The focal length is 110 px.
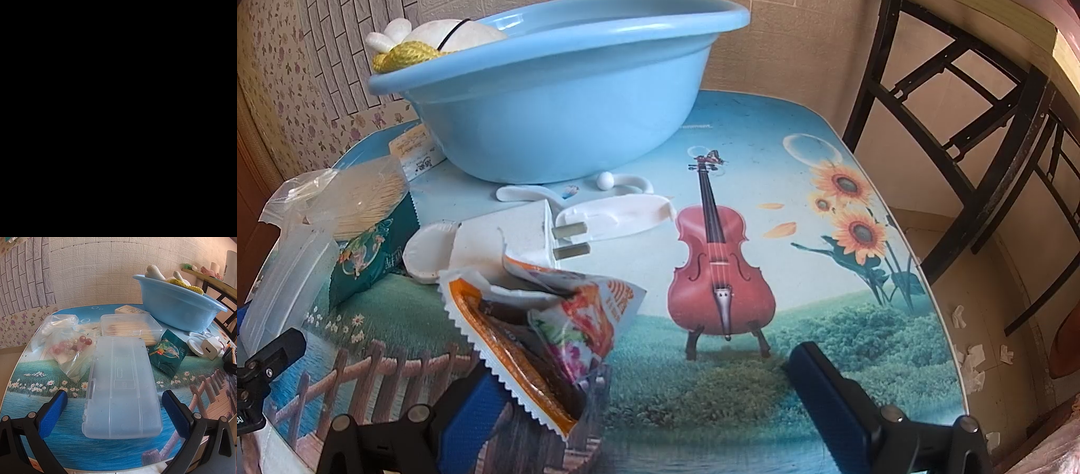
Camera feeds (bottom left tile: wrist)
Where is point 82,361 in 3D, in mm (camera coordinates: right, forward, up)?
(-49, 147, -8)

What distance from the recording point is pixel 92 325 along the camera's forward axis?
0.706 ft

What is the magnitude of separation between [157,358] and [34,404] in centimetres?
16.6

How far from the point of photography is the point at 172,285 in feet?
0.447

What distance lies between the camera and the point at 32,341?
0.158 m

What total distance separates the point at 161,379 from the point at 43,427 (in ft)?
0.433

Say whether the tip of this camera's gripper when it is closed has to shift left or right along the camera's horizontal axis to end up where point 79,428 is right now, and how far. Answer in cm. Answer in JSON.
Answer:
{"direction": "left", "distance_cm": 3.2}

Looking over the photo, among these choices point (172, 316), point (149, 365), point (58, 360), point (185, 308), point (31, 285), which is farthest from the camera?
point (31, 285)

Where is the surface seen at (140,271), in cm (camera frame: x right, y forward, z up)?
(14.7, 55.0, 53.4)

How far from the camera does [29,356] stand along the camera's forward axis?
0.150m

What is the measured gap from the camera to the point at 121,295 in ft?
2.199

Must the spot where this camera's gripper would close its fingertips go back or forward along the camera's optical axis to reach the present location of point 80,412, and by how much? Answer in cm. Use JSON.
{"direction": "back", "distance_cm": 3.2}

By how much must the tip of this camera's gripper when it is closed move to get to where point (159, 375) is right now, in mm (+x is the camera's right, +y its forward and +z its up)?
(58, 4, 14)

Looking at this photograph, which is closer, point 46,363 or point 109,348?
point 109,348

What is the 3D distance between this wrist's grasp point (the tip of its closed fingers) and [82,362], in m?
0.054

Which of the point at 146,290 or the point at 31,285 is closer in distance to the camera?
the point at 146,290

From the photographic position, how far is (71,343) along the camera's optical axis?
15.2cm

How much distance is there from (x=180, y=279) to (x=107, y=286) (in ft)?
2.003

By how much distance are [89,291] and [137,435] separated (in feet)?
2.508

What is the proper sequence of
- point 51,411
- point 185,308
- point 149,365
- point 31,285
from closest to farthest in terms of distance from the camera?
point 51,411
point 149,365
point 185,308
point 31,285

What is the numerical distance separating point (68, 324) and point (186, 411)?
0.196 meters

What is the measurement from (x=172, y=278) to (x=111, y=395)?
0.695 feet

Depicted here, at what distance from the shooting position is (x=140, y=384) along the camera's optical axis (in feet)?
0.297

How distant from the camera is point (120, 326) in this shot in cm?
15.6

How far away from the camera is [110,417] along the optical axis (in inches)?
2.77

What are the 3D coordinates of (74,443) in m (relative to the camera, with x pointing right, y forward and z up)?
(-0.040, 0.073, -0.082)
